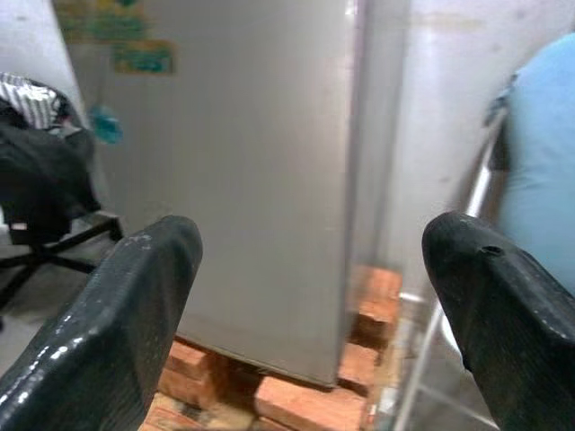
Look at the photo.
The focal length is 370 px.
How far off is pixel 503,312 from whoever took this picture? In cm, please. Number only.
6.8
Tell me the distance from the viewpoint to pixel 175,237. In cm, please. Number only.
8.3
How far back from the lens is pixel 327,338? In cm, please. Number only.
64.0
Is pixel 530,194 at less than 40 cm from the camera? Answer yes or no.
no
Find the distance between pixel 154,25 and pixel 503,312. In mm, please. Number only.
511
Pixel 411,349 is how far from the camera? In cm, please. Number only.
100.4
